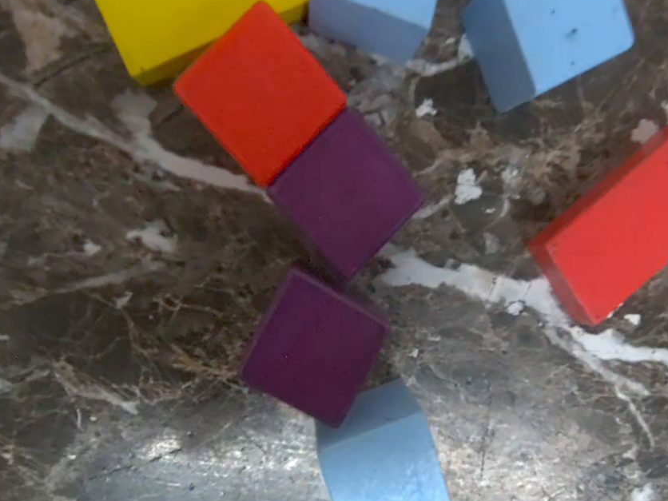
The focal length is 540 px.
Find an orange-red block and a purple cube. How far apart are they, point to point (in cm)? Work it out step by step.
Orange-red block: at (666, 197), depth ≈ 16.2 cm
Purple cube: at (346, 190), depth ≈ 13.1 cm
Offset in the image plane ≈ 9.4 cm
Depth offset = 16.2 - 13.1 = 3.1 cm
Straight-line distance = √(offset in the image plane² + depth offset²) = √(9.4² + 3.1²) = 9.9 cm
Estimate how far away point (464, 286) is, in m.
0.169
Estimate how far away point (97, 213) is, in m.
0.148
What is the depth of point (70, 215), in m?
0.147
